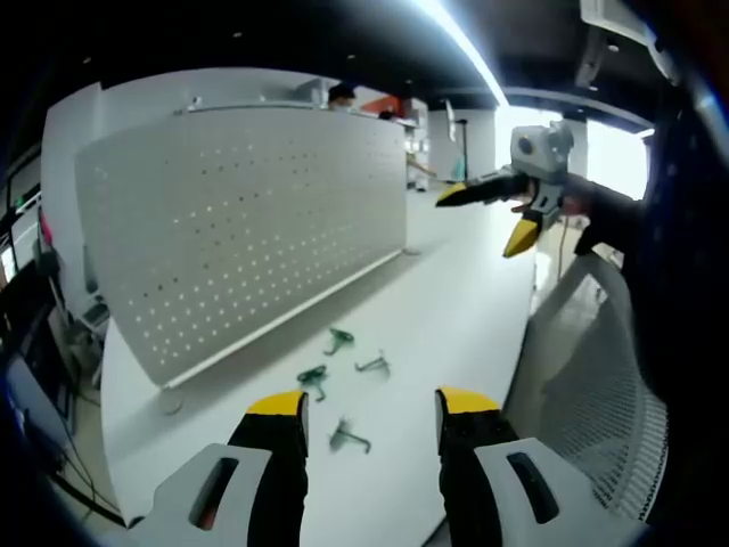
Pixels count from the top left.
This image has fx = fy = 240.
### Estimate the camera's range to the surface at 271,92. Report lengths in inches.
around 85.0 inches

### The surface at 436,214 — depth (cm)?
around 116.1 centimeters

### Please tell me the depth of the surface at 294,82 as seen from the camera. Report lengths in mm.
around 2313 millimeters

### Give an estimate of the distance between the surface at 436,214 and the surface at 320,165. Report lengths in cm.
around 87.9 centimeters

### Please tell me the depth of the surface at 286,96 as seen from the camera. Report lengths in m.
around 2.318 meters

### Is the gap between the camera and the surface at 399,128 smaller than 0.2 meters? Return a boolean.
false

